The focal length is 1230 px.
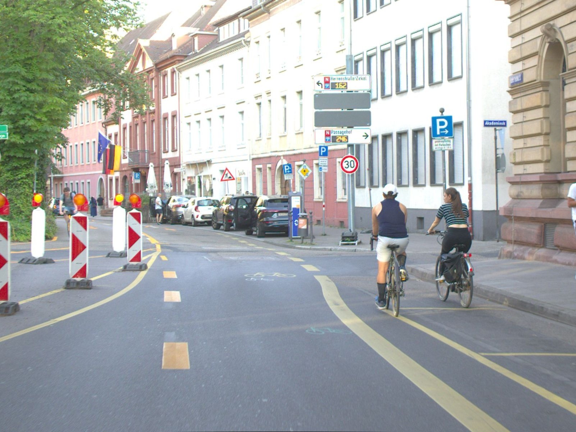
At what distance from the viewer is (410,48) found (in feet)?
152

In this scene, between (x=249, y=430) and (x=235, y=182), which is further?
(x=235, y=182)

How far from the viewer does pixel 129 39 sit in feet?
164

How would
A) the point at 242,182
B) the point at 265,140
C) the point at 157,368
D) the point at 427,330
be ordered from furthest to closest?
1. the point at 242,182
2. the point at 265,140
3. the point at 427,330
4. the point at 157,368

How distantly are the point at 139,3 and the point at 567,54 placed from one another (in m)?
19.0

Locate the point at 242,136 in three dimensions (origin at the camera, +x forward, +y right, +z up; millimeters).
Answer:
(72838, -2692, 4667)

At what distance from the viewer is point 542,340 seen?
13368 mm

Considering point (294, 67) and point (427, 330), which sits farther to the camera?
point (294, 67)

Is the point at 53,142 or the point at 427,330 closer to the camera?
the point at 427,330

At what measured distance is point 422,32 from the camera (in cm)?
4467

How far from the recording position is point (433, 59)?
4349 cm

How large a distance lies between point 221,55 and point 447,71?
35.7 m

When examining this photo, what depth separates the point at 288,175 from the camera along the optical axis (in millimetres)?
63787

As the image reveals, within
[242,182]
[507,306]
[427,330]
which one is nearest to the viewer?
[427,330]

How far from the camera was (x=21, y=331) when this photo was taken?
13.4 meters

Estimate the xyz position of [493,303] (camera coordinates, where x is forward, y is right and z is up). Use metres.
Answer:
(18.03, 3.00, -1.27)

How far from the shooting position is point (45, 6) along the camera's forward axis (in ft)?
131

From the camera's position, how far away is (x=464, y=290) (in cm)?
1791

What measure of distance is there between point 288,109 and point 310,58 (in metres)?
4.54

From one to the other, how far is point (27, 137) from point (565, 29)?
2079cm

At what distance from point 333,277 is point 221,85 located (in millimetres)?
54671

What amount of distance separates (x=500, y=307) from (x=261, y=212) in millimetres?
32767

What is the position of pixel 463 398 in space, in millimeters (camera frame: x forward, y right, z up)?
(9300, 1324, -1367)
